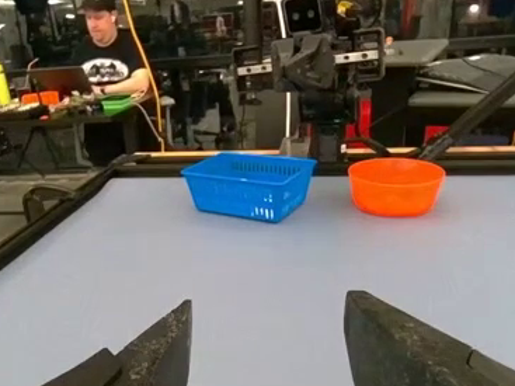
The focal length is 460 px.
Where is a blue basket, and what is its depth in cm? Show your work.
Location: (247, 185)
Edges: (188, 182), (306, 192)
Size in the image = sqrt((306 - 188)**2 + (192 - 182)**2) = 118 px
Physical size ~ 16.0 cm
Distance = focal length * physical size / size in the image = 460 * 16.0 / 118 = 62.4 cm
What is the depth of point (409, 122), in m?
0.981
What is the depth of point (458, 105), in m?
0.926
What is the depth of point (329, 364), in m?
0.331
